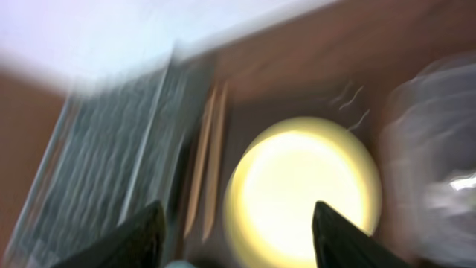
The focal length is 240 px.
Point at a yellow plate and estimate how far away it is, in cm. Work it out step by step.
Position in the image: (306, 164)
Edge pixels: (226, 192), (380, 192)
Span in the image = 380 - 226 = 154 px
Physical span ~ 19.5 cm
Distance from the camera = focal length * physical span / span in the image = 240 * 19.5 / 154 = 30.4 cm
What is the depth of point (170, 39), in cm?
54.4
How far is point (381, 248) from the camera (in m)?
0.07
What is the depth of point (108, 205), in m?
0.54
